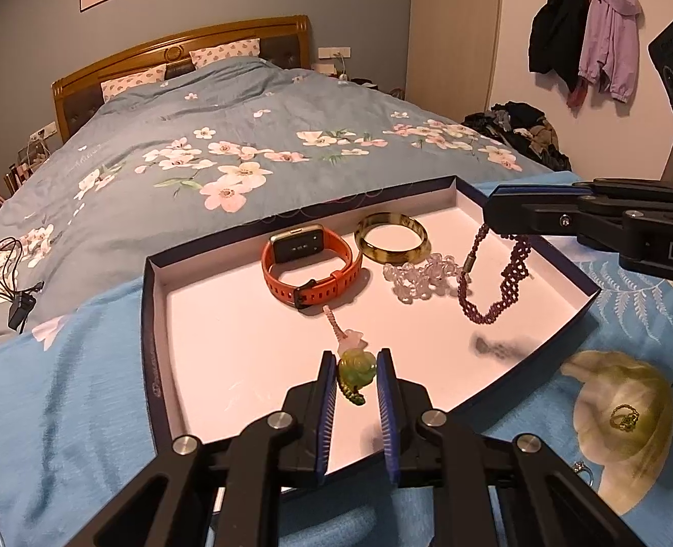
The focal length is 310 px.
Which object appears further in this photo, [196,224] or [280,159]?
[280,159]

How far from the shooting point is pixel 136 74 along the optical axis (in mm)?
1308

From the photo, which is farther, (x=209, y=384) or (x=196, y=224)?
(x=196, y=224)

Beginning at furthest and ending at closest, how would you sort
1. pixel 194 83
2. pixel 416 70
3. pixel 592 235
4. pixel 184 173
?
pixel 416 70
pixel 194 83
pixel 184 173
pixel 592 235

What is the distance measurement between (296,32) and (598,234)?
2266 mm

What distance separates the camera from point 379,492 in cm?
12.4

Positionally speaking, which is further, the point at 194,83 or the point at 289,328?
the point at 194,83

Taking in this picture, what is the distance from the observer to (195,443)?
66mm

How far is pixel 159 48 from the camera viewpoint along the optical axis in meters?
1.339

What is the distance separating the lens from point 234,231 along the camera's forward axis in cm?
23.3

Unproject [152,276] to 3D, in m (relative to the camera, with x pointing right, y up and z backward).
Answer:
(-0.138, -0.002, -0.205)

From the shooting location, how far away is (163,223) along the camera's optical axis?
38.6 cm

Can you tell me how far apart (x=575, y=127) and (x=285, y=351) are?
5.786 ft

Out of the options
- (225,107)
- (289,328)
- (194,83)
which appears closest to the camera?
(289,328)

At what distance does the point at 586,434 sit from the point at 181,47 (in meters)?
2.278

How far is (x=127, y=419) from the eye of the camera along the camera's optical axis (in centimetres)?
14.4

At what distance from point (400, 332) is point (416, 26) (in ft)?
8.597

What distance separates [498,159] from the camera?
644 millimetres

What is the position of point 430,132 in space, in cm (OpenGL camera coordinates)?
(25.1, 38.8, -77.0)

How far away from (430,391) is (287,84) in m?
1.618

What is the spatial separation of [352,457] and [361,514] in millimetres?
31

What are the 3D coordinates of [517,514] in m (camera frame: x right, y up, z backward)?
(0.041, -0.055, -0.047)

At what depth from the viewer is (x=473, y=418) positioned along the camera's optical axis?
0.489 ft
